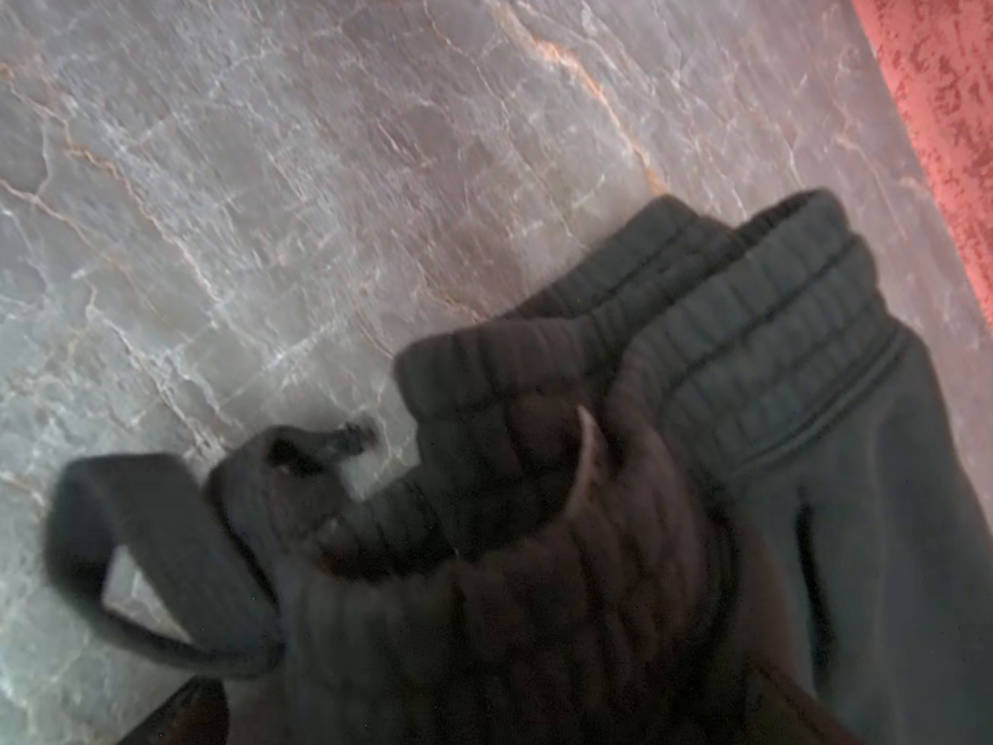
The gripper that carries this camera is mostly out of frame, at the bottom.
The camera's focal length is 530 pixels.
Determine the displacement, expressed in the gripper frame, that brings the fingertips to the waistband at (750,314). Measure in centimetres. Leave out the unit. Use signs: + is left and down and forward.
-7, -5, +7
